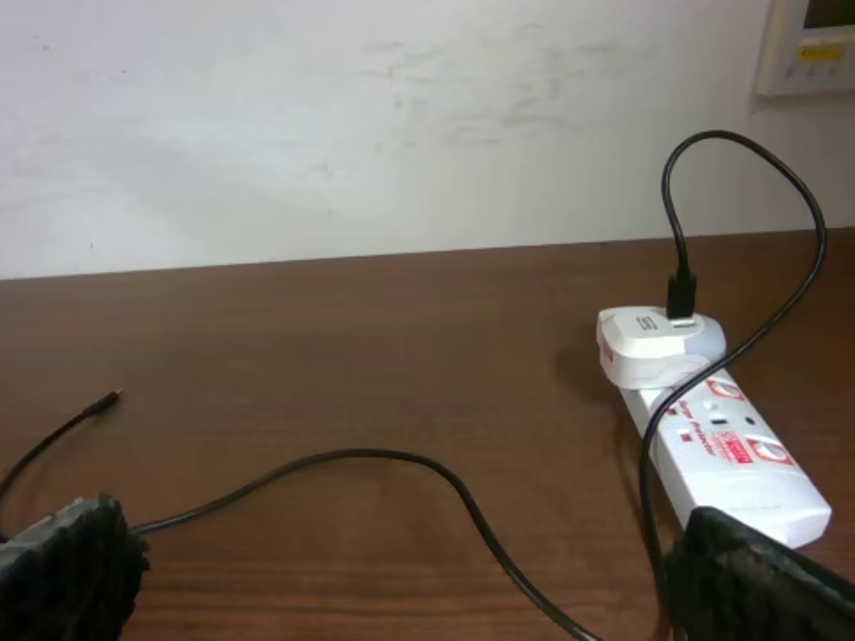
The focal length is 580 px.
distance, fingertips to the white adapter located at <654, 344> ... 0.29 m
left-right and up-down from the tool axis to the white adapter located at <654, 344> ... right 0.15 m; down 0.09 m
